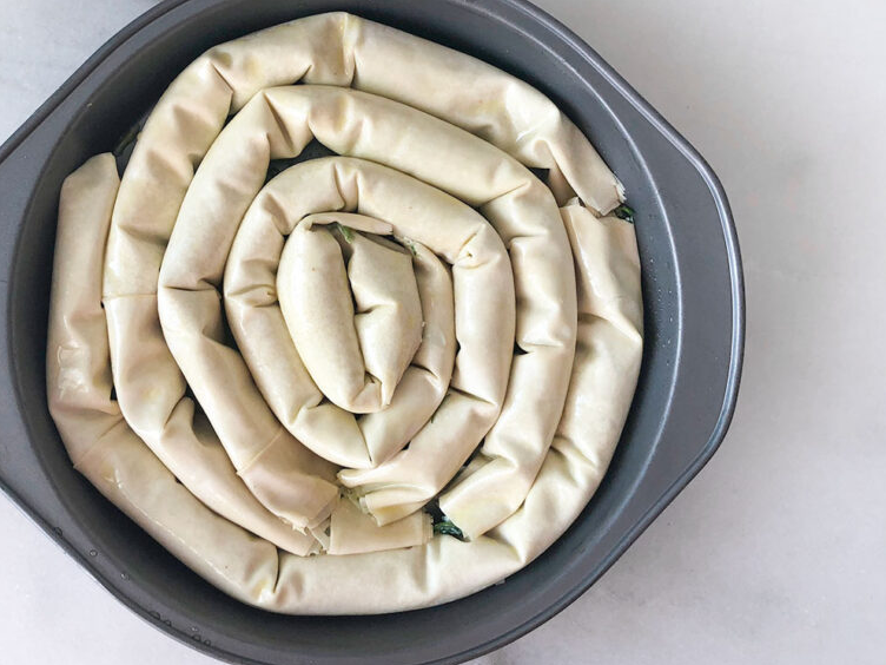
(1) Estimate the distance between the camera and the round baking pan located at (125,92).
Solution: About 20.6 inches.
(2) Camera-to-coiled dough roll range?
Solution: About 20.5 inches.
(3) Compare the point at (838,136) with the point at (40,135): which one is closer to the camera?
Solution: The point at (40,135).
